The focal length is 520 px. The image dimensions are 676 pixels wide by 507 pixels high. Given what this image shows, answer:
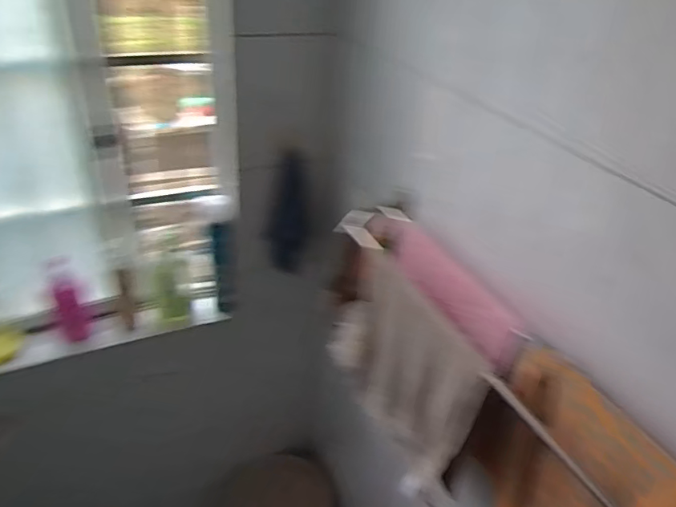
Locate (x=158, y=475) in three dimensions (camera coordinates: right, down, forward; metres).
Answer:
(-0.598, 0.739, 1.755)

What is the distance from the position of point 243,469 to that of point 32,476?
2.146 feet

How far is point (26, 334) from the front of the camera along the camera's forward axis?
1.444m

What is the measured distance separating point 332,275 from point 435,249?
0.557 metres

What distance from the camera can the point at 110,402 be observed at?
61.01 inches

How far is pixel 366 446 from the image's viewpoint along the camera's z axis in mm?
1739

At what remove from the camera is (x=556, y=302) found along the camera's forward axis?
4.247ft

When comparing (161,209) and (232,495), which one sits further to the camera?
(232,495)

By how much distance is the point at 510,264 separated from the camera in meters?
1.371

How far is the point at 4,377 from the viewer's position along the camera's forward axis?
1364 millimetres

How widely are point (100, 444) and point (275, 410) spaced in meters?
0.545

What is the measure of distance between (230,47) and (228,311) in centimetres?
72.9

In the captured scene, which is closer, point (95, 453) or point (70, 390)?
point (70, 390)

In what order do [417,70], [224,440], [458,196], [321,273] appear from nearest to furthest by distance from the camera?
[417,70]
[458,196]
[321,273]
[224,440]

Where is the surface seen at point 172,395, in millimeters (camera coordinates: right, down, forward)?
(-511, 438, 1628)

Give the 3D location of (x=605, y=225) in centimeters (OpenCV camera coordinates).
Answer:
(63.1, -6.5, 122.9)

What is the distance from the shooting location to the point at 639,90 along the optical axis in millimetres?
941

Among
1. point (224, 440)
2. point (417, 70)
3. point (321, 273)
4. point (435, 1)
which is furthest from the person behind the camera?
point (224, 440)

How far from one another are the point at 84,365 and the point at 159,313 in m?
0.235

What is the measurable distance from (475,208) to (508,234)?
0.113 metres

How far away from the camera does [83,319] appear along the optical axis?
4.744 feet

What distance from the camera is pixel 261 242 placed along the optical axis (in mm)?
1429

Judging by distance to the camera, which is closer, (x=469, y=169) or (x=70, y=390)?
(x=469, y=169)
